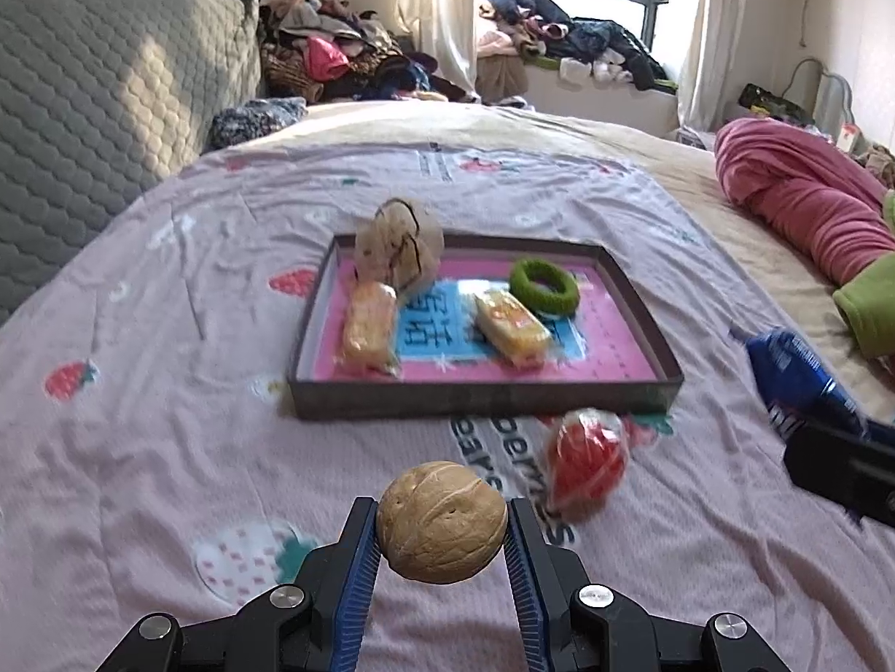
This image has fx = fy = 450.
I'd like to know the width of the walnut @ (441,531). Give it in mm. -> Probably around 32 mm.
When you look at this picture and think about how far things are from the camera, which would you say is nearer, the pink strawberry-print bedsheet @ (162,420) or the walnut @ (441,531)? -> That's the walnut.
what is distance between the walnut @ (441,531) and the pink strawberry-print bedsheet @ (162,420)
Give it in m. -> It's about 0.283 m.
